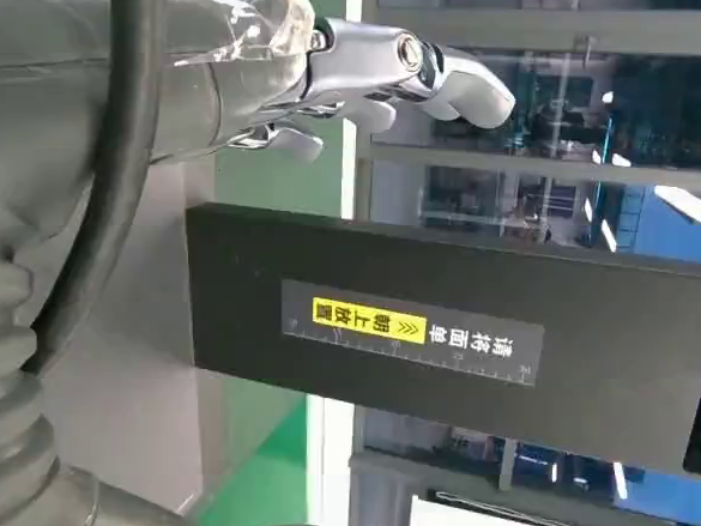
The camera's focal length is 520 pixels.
At what distance from the camera does point x=381, y=372 appear? Measure in centimetres. Return JSON. Answer: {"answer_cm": 41.8}
I'd like the distance from the camera to point x=399, y=267. Measure in centimetres. Return JSON. Answer: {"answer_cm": 39.5}
Give me the range from the camera to point x=665, y=338. Measure in centimetres. Return JSON. Answer: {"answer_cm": 33.1}
What's the z-distance of point x=537, y=385 from the camera? Measure in centimetres. Return JSON. Answer: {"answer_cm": 37.1}
